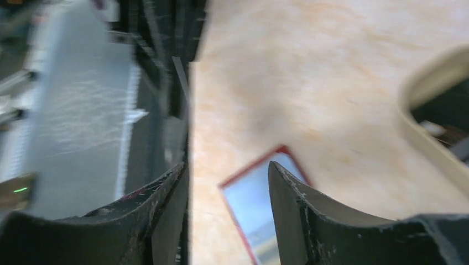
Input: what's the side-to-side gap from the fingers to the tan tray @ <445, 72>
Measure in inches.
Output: From here, 8.4 in right.
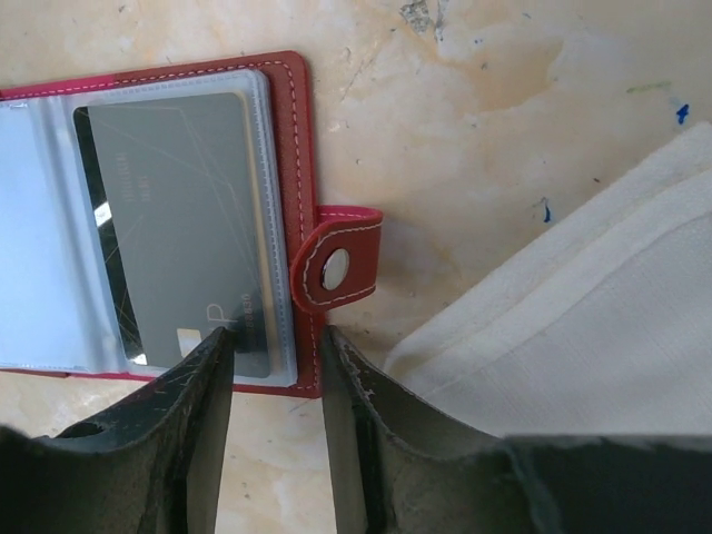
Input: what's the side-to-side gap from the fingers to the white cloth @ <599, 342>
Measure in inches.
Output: From here, 3.2 in right.
